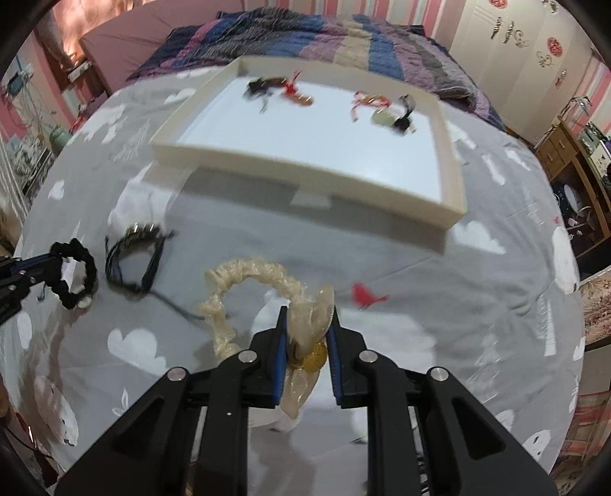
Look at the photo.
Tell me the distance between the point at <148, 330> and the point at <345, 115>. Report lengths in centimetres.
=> Approximately 32.1cm.
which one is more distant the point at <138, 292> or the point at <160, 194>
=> The point at <160, 194>.
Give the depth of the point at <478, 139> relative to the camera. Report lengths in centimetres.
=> Approximately 28.0cm.
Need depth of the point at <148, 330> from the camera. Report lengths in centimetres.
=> Approximately 15.6cm.
